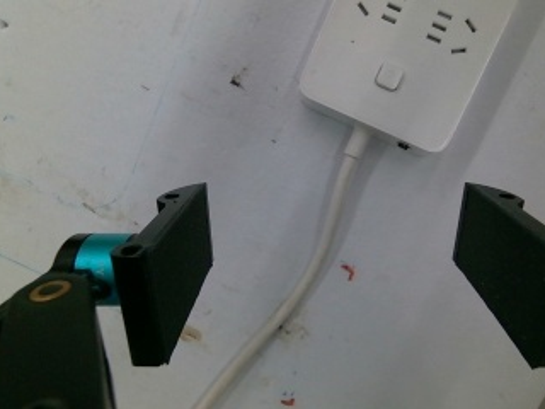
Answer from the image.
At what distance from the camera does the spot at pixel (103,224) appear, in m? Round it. 0.25 m
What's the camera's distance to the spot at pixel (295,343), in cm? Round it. 23 cm
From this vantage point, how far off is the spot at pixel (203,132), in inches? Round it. 9 in
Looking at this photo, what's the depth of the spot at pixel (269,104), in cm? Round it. 23 cm
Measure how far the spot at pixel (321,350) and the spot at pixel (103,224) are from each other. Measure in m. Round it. 0.16 m
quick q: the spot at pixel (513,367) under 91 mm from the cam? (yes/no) no
